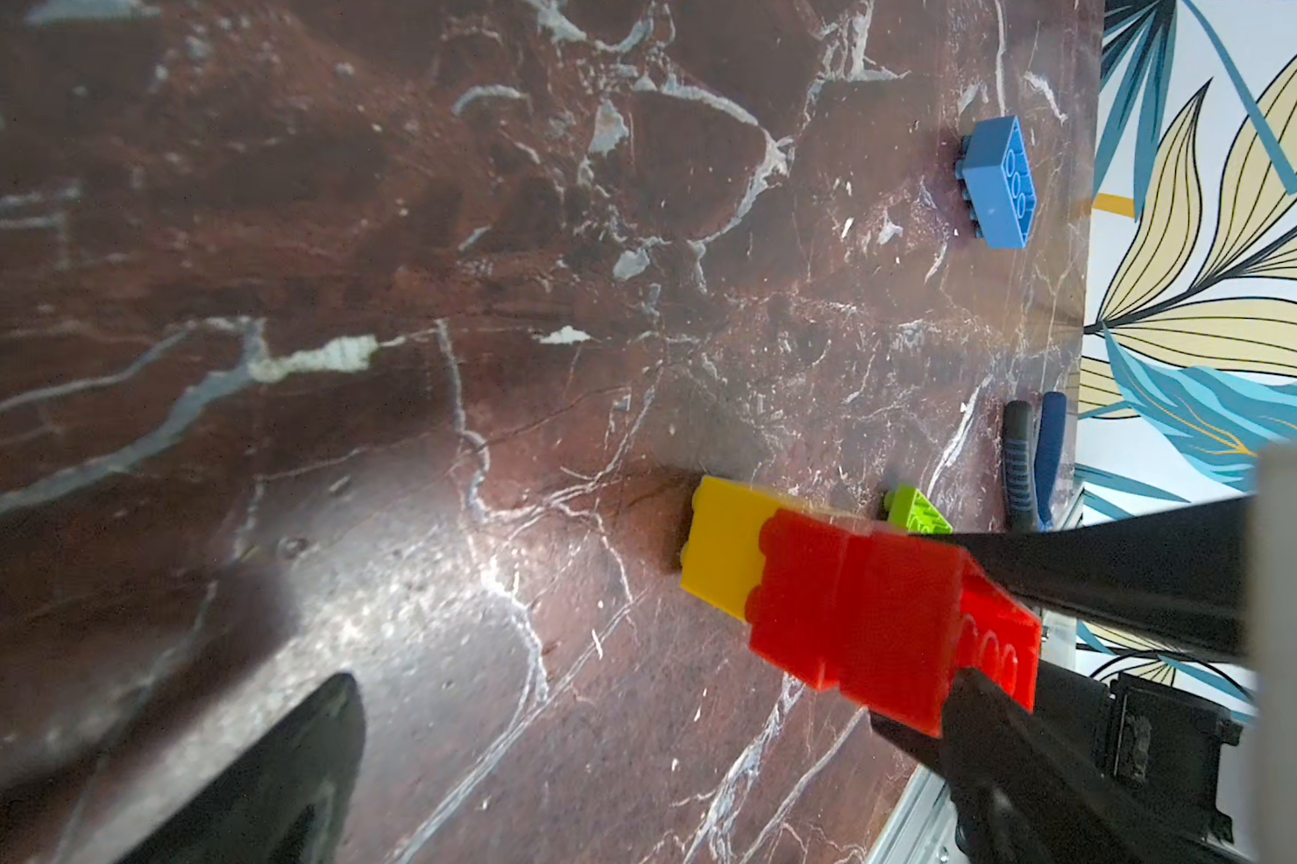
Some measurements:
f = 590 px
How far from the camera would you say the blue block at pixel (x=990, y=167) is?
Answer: 30.0 cm
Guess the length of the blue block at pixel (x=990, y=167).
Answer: 6.9 cm
